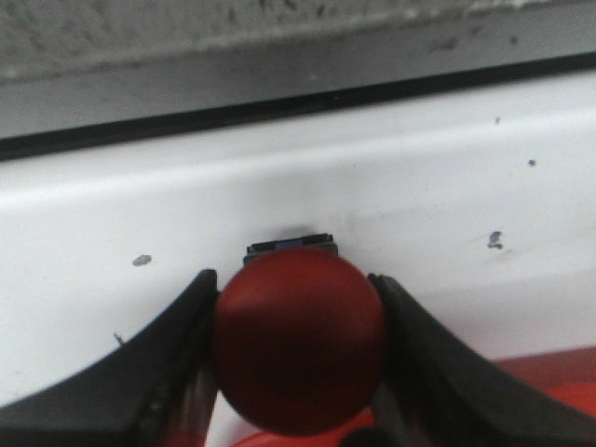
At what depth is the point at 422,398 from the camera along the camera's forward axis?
0.082 meters

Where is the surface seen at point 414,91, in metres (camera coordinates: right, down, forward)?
(0.050, -0.048, 0.198)

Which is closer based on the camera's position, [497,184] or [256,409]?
[256,409]

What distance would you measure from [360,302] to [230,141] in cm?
11.9

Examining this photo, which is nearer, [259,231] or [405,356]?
[405,356]

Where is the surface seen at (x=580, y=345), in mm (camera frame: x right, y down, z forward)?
(113, 57, 184)

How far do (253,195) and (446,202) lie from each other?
0.082 metres

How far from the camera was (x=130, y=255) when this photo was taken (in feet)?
0.638

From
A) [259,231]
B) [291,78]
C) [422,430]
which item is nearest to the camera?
[422,430]

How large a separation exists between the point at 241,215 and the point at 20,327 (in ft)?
0.339

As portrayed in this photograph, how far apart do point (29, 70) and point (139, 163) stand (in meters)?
0.094

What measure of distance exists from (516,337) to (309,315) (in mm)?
128

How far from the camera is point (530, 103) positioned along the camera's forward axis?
19.8 cm

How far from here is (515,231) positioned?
7.59 inches

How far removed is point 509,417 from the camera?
6.3 cm

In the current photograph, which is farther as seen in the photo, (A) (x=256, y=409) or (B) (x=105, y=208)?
(B) (x=105, y=208)

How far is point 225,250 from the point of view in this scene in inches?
7.66

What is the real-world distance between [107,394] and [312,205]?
0.136m

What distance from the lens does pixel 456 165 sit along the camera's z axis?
196 mm

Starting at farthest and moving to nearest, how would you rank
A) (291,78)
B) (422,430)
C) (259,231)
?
(259,231)
(291,78)
(422,430)

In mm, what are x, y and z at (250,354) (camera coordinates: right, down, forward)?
(-10, 31, 95)

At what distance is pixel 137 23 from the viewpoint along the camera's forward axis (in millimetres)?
100

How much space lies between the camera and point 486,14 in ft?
0.372
